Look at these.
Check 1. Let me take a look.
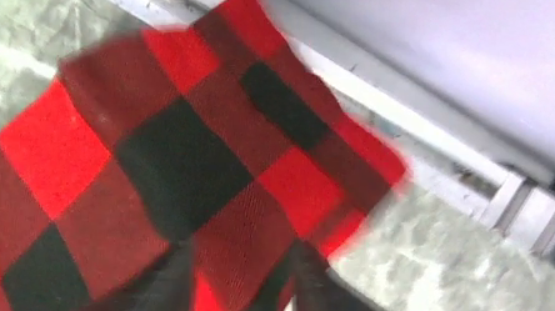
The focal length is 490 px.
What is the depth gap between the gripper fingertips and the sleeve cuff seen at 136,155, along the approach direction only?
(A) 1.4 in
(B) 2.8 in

(A) 1.4 in

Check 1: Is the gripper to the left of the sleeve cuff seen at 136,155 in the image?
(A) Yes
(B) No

(B) No

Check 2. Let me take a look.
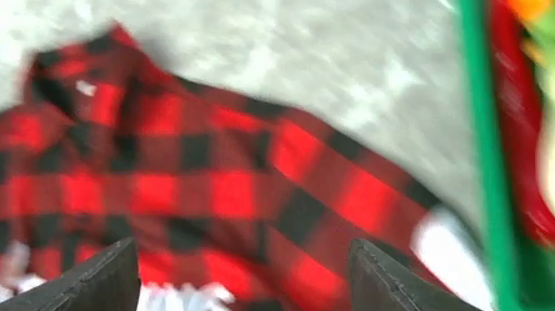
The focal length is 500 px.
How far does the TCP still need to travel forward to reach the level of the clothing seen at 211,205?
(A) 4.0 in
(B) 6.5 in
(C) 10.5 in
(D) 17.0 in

(B) 6.5 in

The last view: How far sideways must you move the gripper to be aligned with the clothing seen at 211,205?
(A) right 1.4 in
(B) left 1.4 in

(B) left 1.4 in

